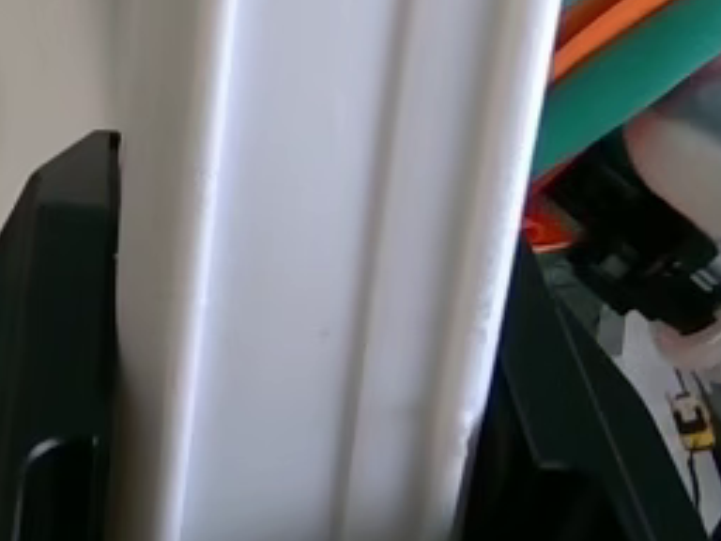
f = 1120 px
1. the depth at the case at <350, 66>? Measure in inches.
Approximately 3.0 inches.
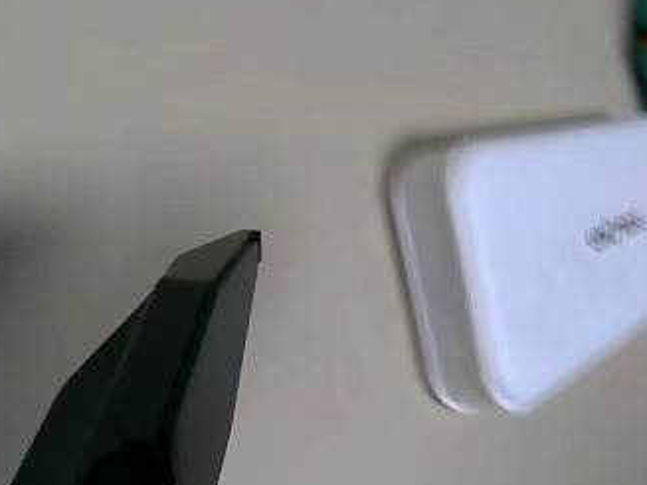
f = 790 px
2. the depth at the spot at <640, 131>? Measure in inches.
Approximately 13.1 inches.
